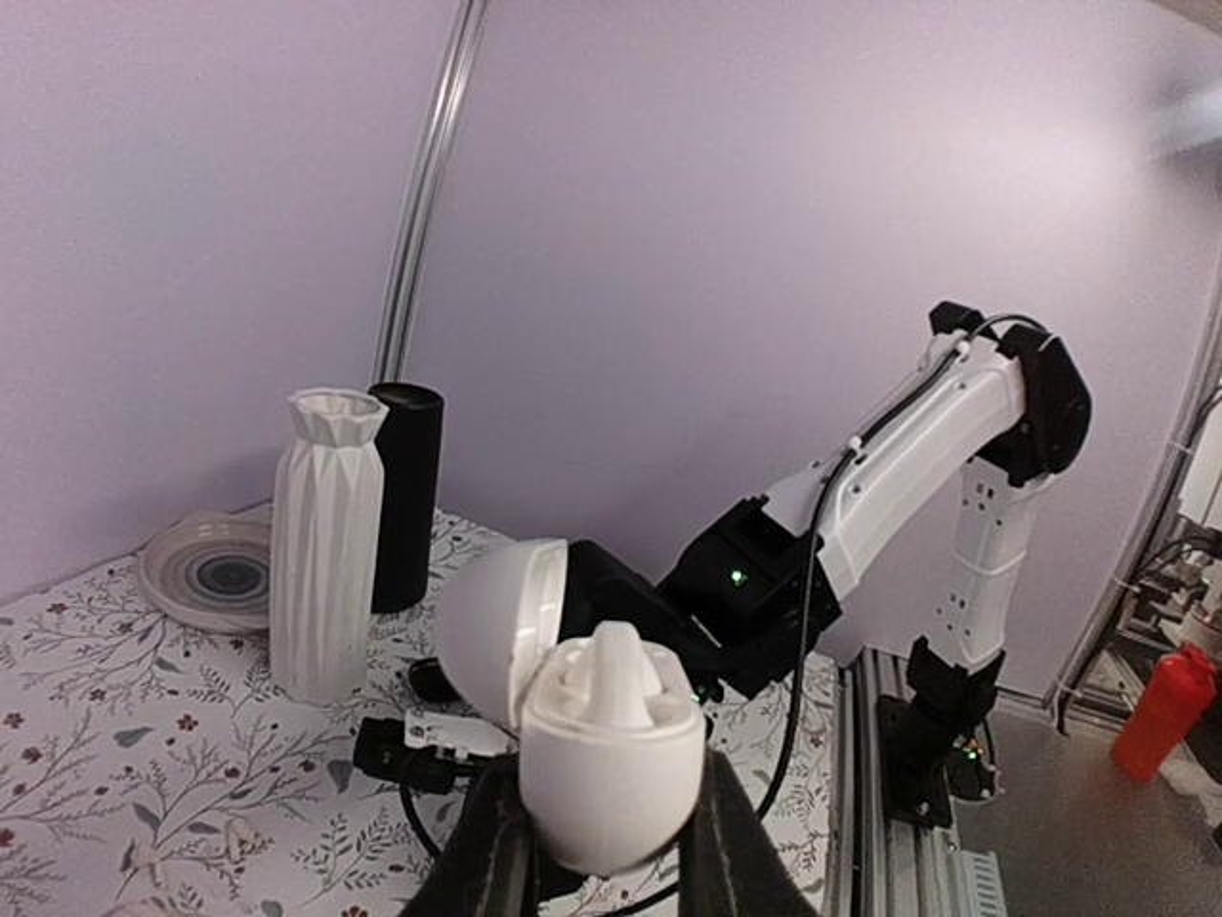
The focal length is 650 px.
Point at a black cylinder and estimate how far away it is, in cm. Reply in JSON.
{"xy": [409, 438], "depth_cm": 55.2}
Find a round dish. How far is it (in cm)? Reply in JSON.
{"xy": [205, 572], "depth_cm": 54.7}
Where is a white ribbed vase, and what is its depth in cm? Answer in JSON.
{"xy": [329, 472], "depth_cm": 40.3}
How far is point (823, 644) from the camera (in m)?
0.79
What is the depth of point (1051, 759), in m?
0.58
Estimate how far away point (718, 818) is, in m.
0.07
